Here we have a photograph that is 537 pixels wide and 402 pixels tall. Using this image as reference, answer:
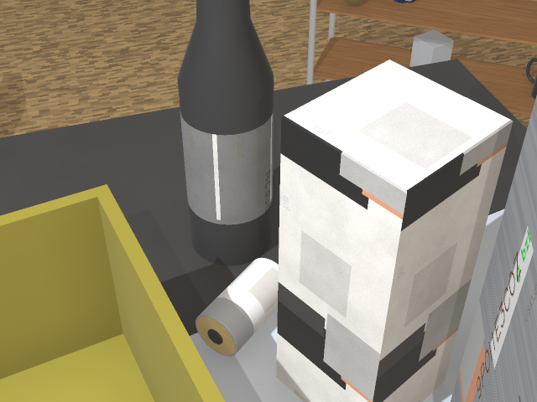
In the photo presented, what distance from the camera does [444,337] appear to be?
16.55 inches

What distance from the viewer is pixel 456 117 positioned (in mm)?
336

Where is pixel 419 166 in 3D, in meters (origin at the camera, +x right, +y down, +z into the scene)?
(0.062, -0.014, 0.310)

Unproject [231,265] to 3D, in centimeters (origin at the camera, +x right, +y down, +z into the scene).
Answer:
(-2.7, 4.6, 53.9)

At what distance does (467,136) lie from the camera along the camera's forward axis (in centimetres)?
32.6

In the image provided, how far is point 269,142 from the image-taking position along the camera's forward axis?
49.0 centimetres

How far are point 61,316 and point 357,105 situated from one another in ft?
0.747

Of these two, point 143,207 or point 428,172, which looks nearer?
point 428,172

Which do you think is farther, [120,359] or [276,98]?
[276,98]

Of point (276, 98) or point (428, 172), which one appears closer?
point (428, 172)

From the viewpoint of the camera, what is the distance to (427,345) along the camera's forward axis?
1.335 feet

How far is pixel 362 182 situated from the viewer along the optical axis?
0.315 m

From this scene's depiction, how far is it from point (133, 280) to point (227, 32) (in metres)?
0.153

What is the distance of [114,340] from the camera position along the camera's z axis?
484 millimetres

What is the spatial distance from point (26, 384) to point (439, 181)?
0.288 meters

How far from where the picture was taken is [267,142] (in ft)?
1.595

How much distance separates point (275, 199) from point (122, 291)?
0.191 meters
